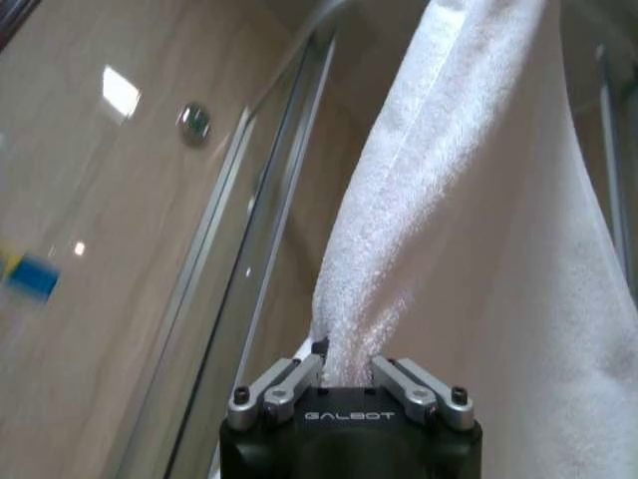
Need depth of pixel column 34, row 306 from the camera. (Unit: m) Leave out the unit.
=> 0.674
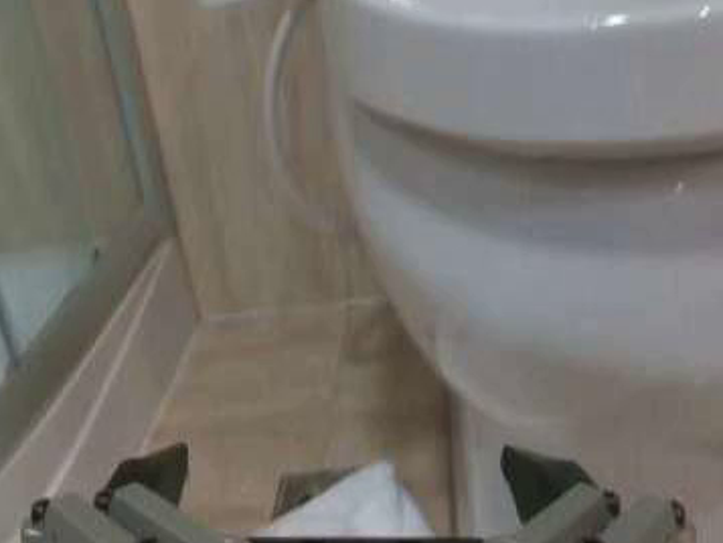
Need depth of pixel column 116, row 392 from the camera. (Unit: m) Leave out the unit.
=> 0.802
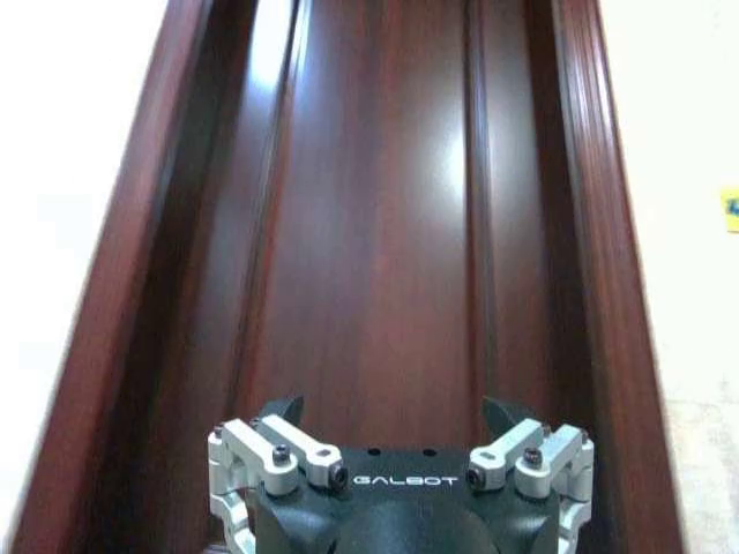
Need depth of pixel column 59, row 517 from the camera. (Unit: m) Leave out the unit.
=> 0.444
